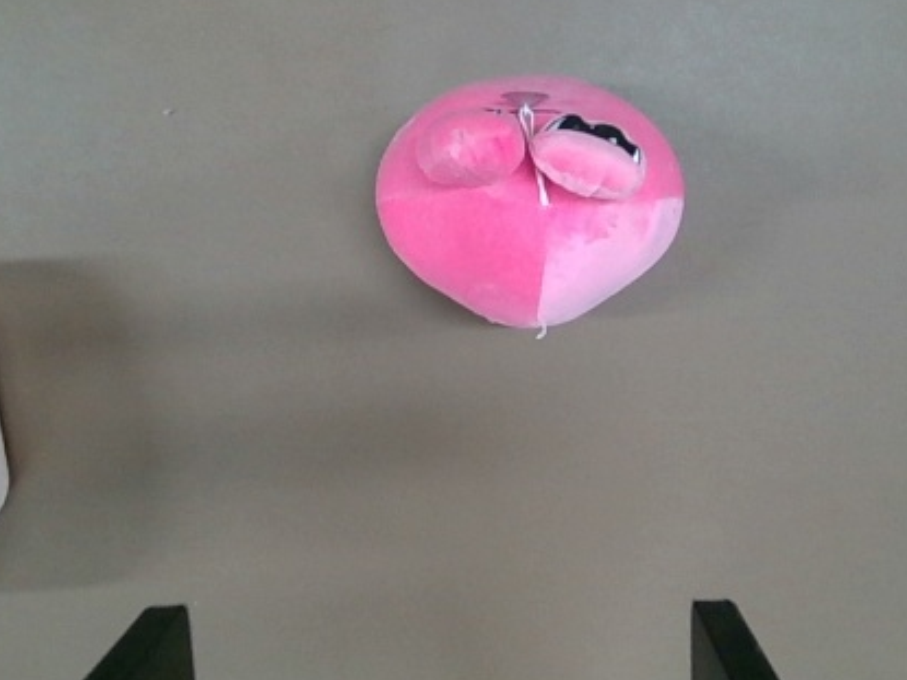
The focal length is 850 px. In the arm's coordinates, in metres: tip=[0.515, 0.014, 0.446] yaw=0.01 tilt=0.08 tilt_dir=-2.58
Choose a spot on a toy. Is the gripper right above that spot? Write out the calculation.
Toy: pixel (534, 202)
Going straight down, the gripper lands at: (514, 319)
Offset right in the image ~ 0.013 m
Offset up in the image ~ 0.069 m
Image right, in the arm's axes = (cos(yaw), sin(yaw)) = (cos(0.01), sin(0.01)) = (1.000, 0.010)
Image up, in the arm's axes = (-sin(yaw), cos(yaw)) = (-0.010, 1.000)
Move = offset right * image right + offset up * image up = 0.013 * (1.000, 0.010) + 0.069 * (-0.010, 1.000) = (0.012, 0.069) m
Goal = tip + move = (0.515, 0.014) + (0.012, 0.069) = (0.527, 0.083) m
Distance to move = sqrt(0.012**2 + 0.069**2) = 0.070 m
Lined up (within 0.02 m)? 0.070 >= 0.02, so no
